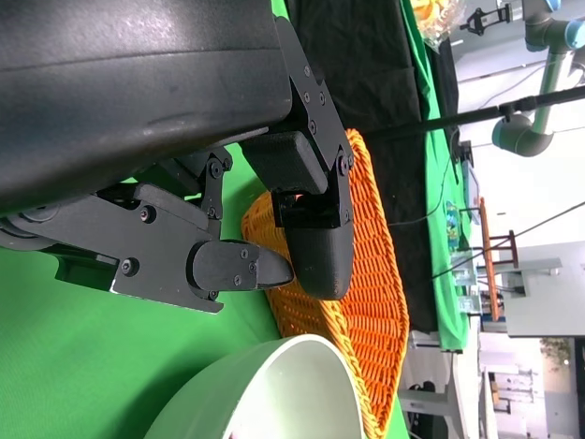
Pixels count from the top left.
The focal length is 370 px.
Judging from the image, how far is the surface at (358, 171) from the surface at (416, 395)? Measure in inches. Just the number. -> 48.0
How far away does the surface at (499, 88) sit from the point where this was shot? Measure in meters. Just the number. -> 1.597
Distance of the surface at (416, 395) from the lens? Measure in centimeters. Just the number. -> 134.0
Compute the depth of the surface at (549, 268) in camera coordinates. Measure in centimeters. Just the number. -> 141.0
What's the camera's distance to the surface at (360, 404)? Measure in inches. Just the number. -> 12.8
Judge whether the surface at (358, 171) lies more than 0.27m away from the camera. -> yes
